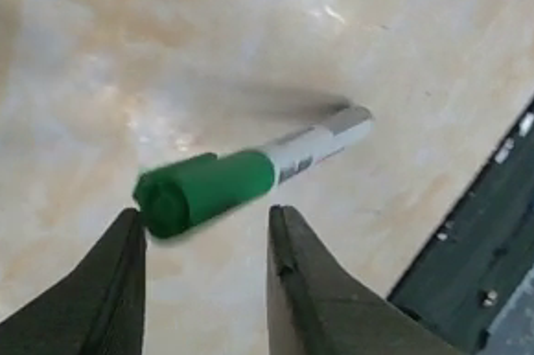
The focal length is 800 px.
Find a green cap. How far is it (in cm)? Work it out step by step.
Position in the image: (194, 188)
Edges: (192, 157), (218, 216)
Apparent span = sqrt((218 - 192)^2 + (216 - 157)^2) = 64 px
Physical span ≈ 1.1 cm
Distance = focal length * physical span / apparent span = 800 * 1.1 / 64 = 13.8 cm
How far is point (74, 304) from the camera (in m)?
0.097
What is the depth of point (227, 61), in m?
0.214
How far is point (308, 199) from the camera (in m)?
0.271
